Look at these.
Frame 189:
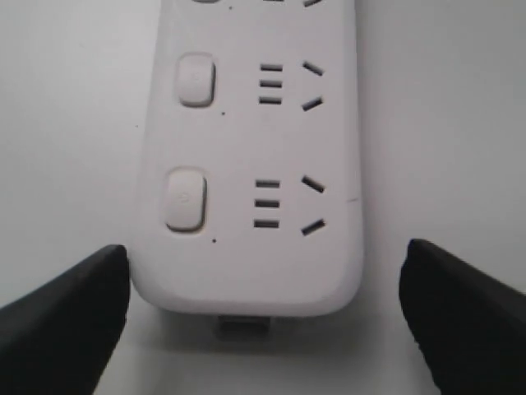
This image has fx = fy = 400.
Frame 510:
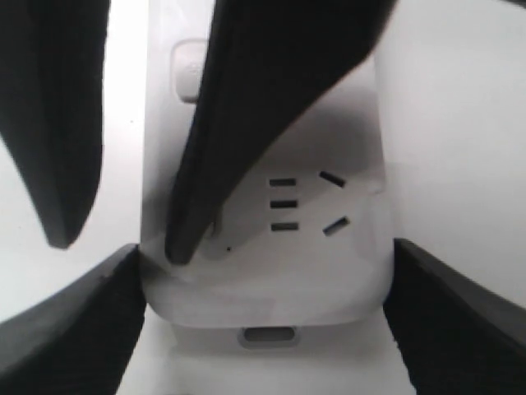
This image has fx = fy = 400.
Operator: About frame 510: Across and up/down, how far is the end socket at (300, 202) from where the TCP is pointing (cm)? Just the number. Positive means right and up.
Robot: (+0.9, +2.6)
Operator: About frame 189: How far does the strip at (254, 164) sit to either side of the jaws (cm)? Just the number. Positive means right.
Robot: -0.4
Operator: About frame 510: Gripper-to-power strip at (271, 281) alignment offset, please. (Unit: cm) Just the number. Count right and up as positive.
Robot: (+0.1, +0.8)
